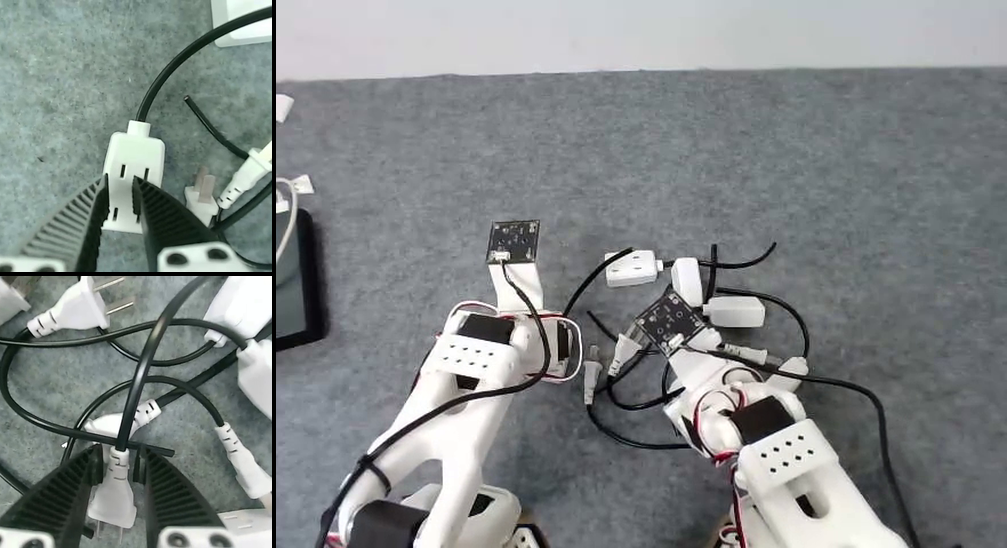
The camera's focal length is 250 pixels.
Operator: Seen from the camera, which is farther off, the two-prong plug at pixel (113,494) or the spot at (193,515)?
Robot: It's the two-prong plug at pixel (113,494).
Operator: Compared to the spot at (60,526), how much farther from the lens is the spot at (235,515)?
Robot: That's about 2.6 inches.
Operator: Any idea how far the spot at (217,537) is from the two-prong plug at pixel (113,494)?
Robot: Roughly 2.5 inches in a straight line.
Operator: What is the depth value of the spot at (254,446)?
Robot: It's about 5.9 inches away.
